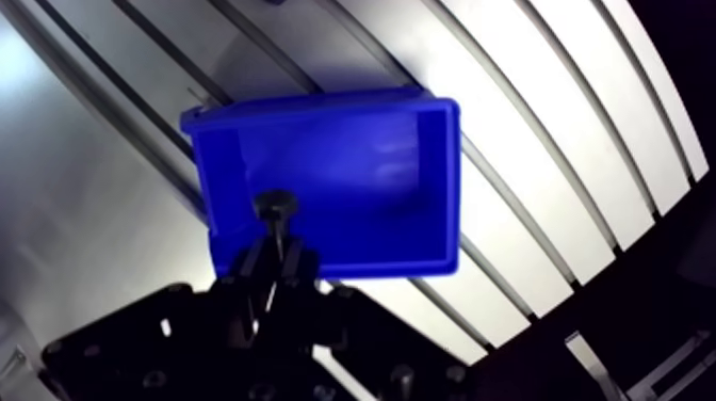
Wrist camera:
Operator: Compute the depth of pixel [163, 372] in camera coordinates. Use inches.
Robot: approximately 3.3 inches
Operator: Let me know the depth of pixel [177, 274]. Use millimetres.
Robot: approximately 326 millimetres
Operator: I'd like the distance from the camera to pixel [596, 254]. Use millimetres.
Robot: approximately 306 millimetres
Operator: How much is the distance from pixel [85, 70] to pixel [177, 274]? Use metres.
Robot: approximately 0.192 metres
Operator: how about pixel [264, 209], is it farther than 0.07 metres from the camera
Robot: yes
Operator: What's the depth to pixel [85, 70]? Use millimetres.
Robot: approximately 267 millimetres
